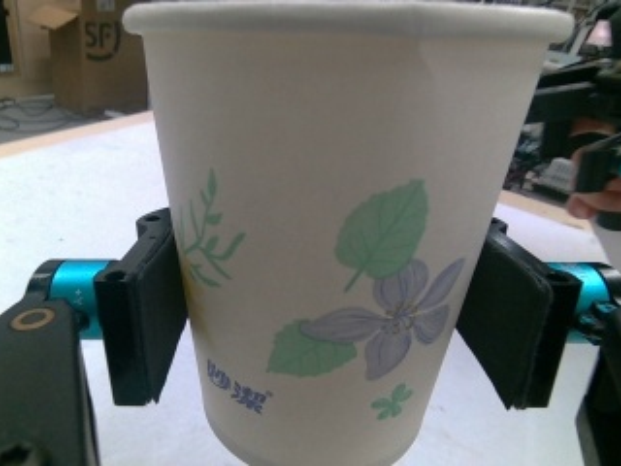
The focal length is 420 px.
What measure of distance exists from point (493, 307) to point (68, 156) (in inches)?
15.48

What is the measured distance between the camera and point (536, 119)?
0.286 meters

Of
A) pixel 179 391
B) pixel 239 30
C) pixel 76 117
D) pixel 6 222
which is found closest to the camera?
pixel 239 30

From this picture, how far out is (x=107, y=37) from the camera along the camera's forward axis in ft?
7.061

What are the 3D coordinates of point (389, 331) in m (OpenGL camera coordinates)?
(0.014, -0.017, -0.075)

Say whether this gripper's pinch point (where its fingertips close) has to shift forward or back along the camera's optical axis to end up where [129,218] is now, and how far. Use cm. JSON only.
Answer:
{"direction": "forward", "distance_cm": 18.7}

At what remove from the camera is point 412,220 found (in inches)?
2.55

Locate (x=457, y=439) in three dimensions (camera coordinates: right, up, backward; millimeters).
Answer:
(67, -96, -199)

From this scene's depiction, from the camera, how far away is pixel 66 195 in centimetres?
31.1

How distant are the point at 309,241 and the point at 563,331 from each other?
0.154 ft

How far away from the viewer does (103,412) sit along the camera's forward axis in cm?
16.9

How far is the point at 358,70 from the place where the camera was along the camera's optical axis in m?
0.052

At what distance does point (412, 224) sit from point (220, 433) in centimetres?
6.7

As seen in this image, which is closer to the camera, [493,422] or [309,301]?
[309,301]

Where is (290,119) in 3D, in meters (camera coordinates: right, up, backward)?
(-0.003, 0.015, -0.056)

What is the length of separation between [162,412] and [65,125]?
2.352m

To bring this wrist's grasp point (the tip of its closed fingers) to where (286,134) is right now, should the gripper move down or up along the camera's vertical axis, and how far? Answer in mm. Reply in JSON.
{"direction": "up", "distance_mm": 21}

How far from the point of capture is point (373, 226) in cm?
6.4

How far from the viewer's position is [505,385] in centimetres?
8.3

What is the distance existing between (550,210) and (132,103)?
246.3 cm

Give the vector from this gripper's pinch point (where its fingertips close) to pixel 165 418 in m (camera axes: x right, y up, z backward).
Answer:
(-0.062, -0.071, -0.060)

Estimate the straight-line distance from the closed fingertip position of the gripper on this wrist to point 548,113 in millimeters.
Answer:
242

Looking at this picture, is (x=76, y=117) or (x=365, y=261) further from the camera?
(x=76, y=117)

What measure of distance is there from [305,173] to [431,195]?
0.019 metres

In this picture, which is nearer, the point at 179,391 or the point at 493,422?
the point at 179,391

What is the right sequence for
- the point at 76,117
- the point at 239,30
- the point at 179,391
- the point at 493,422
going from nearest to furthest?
the point at 239,30 → the point at 179,391 → the point at 493,422 → the point at 76,117

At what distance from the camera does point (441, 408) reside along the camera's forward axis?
0.214 m
